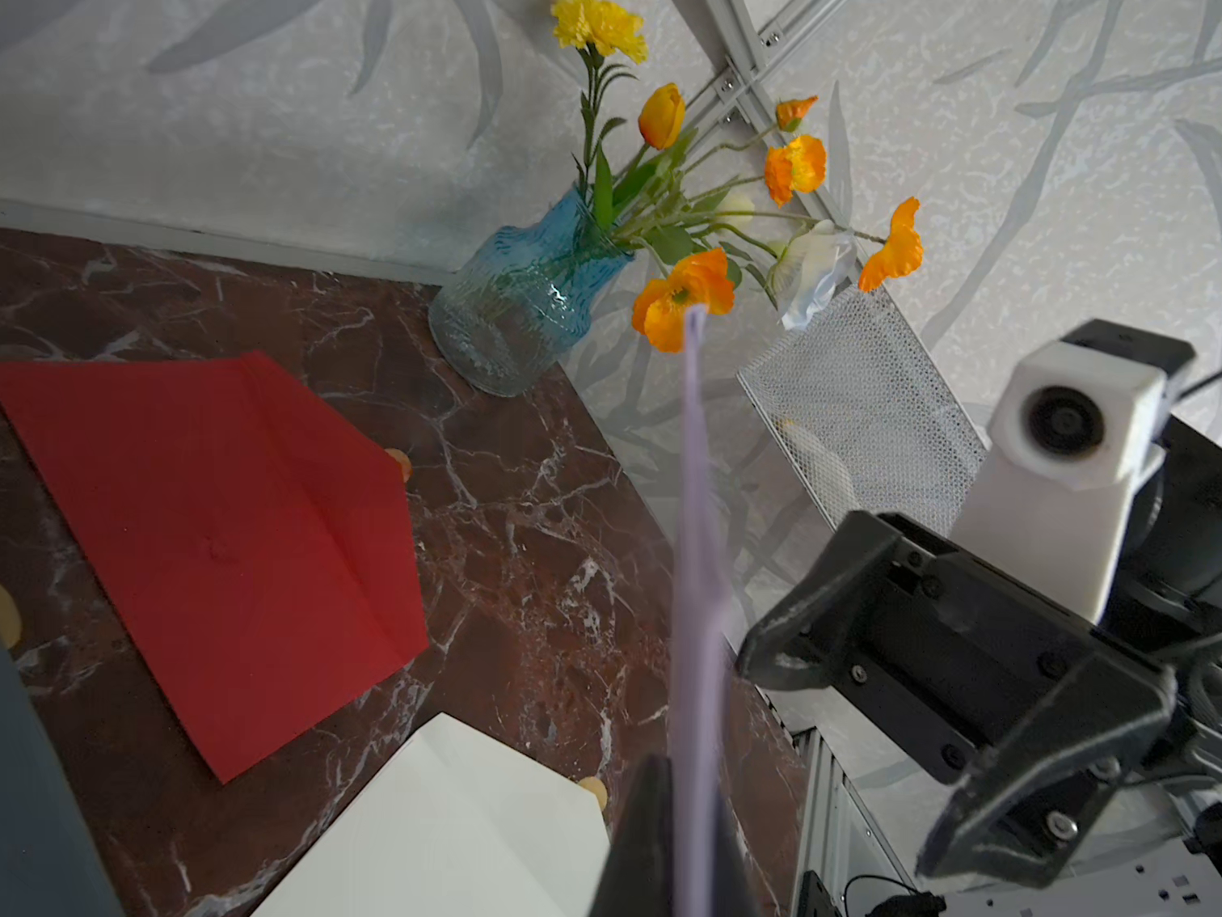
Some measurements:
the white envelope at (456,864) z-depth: 31.9 cm
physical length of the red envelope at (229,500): 22.0 cm
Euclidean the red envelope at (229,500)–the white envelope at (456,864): 23.9 cm
